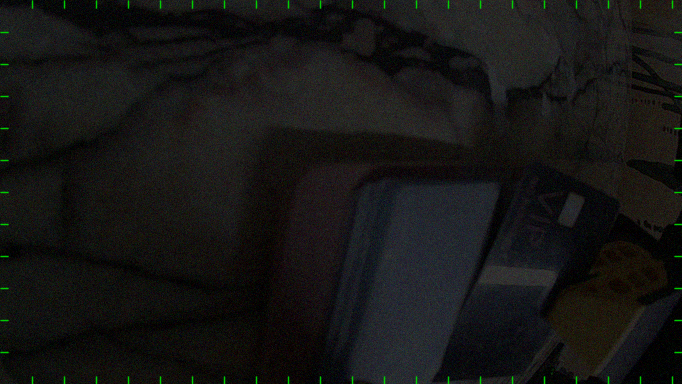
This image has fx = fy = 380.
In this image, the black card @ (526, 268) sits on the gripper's right.
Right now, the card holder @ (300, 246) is 4 centimetres from the gripper tips.
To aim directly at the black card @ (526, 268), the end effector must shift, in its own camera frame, up.
